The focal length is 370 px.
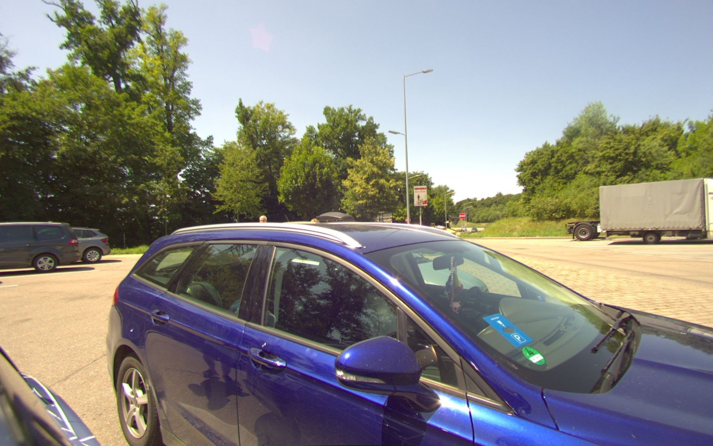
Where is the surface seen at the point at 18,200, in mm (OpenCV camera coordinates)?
(-18805, -1168, 20979)

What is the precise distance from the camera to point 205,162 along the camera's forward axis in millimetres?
39968

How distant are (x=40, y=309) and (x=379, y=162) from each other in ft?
64.4

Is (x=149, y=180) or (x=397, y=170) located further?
(x=149, y=180)

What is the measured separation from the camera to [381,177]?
80.9 ft

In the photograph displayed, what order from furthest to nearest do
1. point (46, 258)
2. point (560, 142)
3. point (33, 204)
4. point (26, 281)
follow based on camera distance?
point (560, 142) → point (33, 204) → point (46, 258) → point (26, 281)

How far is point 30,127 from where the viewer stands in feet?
82.5

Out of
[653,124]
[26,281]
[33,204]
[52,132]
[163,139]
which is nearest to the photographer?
[26,281]

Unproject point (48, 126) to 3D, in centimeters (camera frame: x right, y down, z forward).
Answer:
(-2044, -623, 2503)

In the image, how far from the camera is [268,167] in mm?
45846

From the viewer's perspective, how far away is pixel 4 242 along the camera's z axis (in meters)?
12.1

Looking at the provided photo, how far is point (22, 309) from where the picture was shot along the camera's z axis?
6.88m

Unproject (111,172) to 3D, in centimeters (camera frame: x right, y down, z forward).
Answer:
(-1876, -376, 2907)

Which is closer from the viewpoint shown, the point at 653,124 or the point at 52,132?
the point at 52,132

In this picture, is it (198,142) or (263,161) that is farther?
(263,161)

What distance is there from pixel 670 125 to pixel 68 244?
57.1 meters

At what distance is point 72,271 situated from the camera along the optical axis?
13441 mm

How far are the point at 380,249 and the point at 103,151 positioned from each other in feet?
95.1

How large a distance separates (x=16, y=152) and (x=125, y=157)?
5.98m

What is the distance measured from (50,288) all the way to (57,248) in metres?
4.29

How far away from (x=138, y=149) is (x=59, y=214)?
6589 millimetres

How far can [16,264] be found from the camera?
479 inches

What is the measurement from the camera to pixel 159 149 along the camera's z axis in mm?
29420
